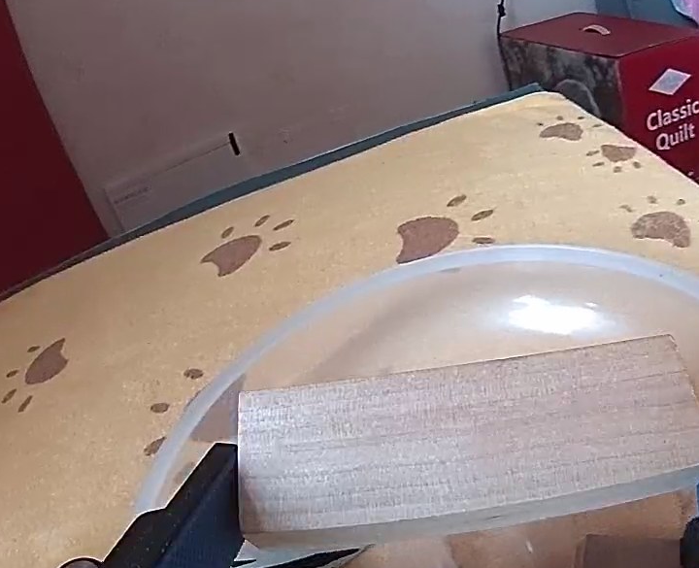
**camera to the spot at pixel column 60, row 549 distance pls**
It's about 8.9 in away.

**camera to the spot at pixel column 525, row 194 distance pls**
It's about 12.8 in away.

**camera to the spot at pixel column 633, row 154 distance pls**
It's about 12.8 in away.

